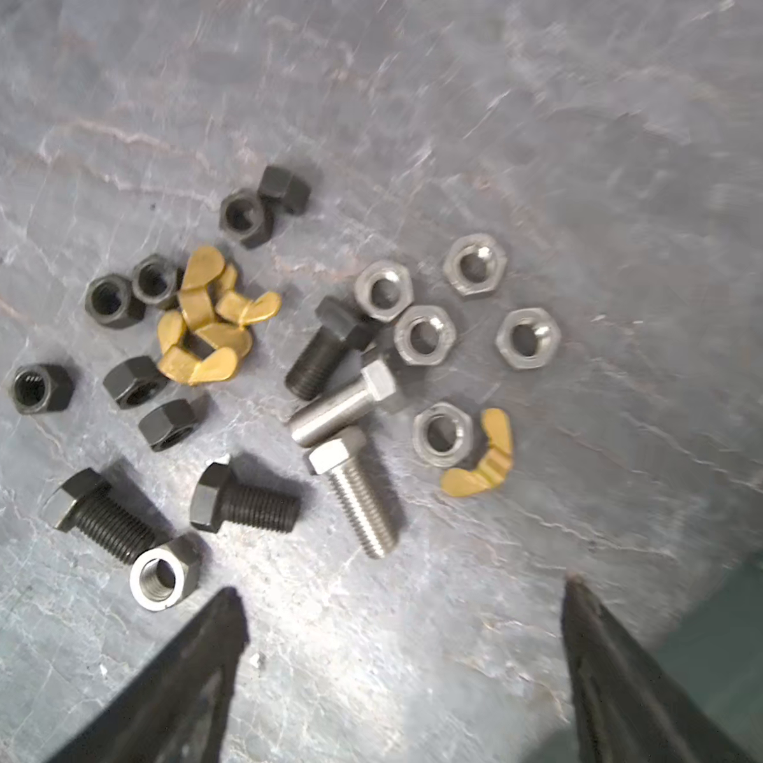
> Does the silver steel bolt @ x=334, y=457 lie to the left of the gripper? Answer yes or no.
Yes.
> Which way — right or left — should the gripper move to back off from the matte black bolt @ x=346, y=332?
right
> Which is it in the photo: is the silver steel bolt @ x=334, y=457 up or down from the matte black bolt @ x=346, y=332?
down
